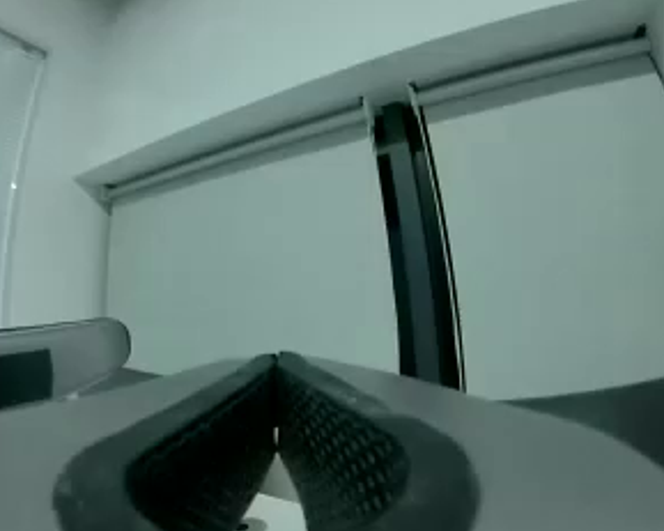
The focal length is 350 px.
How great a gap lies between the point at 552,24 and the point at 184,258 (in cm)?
136.6

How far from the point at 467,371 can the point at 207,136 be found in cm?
105.2

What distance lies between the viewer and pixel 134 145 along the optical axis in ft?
3.633

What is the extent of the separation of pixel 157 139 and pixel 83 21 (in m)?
1.065

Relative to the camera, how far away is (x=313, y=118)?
3.332 feet

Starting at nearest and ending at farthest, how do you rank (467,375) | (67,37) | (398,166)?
(467,375) < (398,166) < (67,37)

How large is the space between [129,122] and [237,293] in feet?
2.641

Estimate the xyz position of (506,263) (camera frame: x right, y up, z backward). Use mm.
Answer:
(435, -6, -848)

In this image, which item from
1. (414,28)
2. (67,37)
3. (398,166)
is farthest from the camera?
(67,37)

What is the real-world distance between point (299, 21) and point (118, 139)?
2.830 ft

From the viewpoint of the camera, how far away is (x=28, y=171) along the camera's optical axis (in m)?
1.081

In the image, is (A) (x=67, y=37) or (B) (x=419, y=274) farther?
(A) (x=67, y=37)

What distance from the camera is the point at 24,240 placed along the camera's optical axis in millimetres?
1081

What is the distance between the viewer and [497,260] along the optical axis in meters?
0.858

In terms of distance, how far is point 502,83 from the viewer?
840 mm

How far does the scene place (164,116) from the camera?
106.0 cm

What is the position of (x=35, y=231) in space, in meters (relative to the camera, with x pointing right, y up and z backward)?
(-1.206, 0.084, -1.123)

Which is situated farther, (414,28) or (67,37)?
(67,37)

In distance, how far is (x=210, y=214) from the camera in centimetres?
119.9

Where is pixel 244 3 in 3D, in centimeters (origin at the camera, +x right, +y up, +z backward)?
(-29.2, 92.0, -97.3)

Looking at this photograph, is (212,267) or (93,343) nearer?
(93,343)

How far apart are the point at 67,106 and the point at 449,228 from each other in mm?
1682

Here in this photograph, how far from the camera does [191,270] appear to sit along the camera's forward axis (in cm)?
121.3
